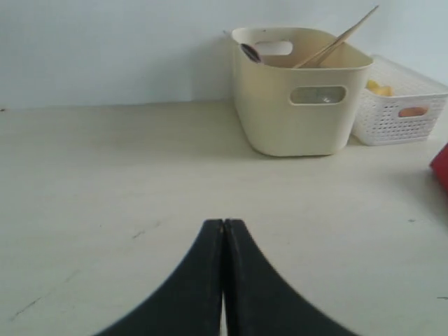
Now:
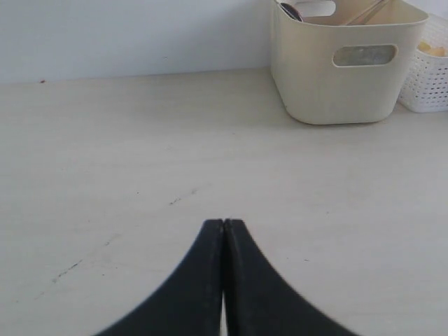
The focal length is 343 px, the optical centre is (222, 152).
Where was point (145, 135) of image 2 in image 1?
[110, 167]
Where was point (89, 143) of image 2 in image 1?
[52, 176]
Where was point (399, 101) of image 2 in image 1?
[352, 135]
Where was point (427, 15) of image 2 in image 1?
[372, 60]
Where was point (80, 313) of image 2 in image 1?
out of view
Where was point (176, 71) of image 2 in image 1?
[143, 103]
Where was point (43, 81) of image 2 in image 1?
[3, 109]
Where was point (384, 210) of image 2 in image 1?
[338, 239]
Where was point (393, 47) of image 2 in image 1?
[343, 88]
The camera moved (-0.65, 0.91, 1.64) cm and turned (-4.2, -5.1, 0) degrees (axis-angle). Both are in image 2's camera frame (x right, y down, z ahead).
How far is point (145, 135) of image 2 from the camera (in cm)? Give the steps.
Same point in image 1: (110, 167)
Lens distortion: small
Without the rotation = (110, 167) rotated by (4.2, 5.1, 0) degrees = (143, 142)
Disparity in y = 142 - 135 = 7 px, too small to triangulate
Depth by eye ≈ 48.8 cm
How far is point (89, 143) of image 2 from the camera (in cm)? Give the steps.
Same point in image 1: (52, 176)
Lens distortion: small
Without the rotation = (52, 176) rotated by (4.2, 5.1, 0) degrees = (89, 150)
Disparity in y = 150 - 143 = 7 px, too small to triangulate
Depth by eye ≈ 47.4 cm
